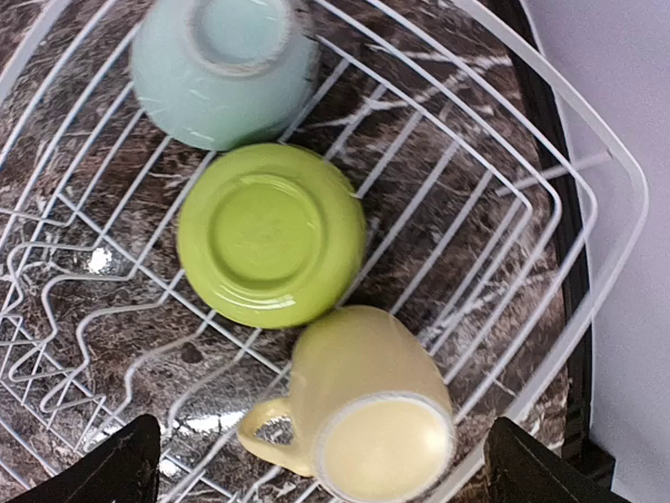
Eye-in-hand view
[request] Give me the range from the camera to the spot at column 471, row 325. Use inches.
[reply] 10.6
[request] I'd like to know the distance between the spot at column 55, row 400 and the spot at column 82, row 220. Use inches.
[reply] 6.2
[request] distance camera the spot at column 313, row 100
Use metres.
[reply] 0.250
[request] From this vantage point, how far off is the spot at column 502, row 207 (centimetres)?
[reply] 26.6
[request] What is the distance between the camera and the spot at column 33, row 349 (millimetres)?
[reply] 241
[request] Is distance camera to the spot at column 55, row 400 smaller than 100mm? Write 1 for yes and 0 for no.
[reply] 0
